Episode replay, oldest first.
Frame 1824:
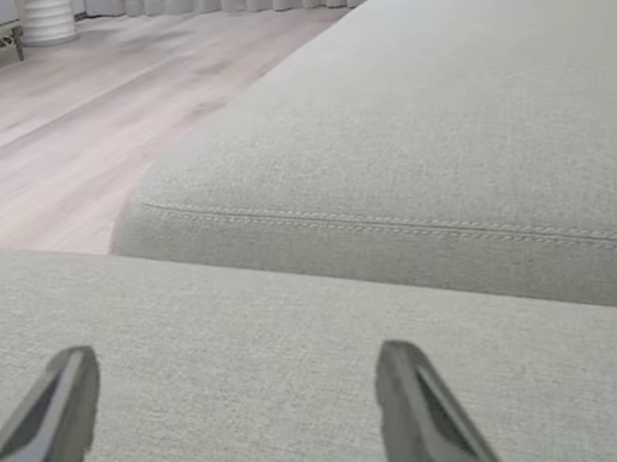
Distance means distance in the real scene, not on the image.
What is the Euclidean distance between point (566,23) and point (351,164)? 506 mm
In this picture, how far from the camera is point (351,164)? 543 mm
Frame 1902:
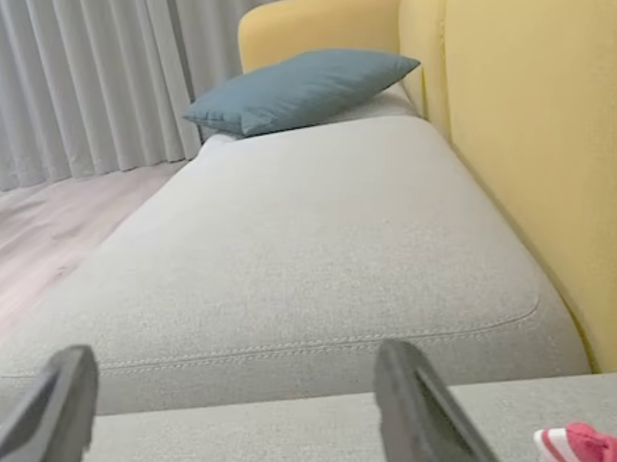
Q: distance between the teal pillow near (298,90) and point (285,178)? 689 mm
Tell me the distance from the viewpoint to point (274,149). 1353 mm
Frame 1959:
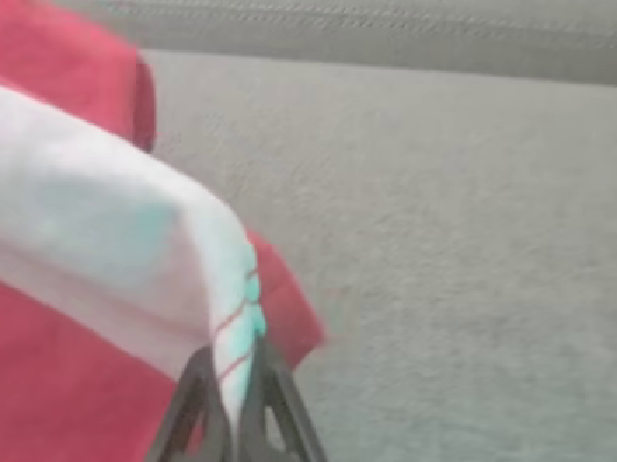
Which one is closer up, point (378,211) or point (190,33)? point (378,211)
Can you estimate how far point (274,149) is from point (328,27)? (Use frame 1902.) 1599 mm
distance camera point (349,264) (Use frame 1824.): 497 mm
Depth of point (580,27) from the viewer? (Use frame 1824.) 893 mm
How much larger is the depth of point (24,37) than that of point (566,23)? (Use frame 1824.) 2342 mm
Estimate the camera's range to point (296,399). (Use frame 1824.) 243 mm
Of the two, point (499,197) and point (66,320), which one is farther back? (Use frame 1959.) point (499,197)
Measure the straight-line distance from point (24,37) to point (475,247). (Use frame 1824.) 3271 mm
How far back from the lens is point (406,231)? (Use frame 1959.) 202 mm
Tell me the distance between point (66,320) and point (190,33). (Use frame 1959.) 422 mm
